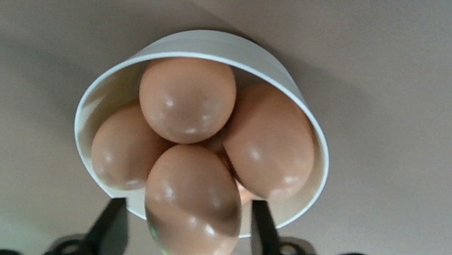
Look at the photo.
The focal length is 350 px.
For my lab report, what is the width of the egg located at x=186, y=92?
1.5 in.

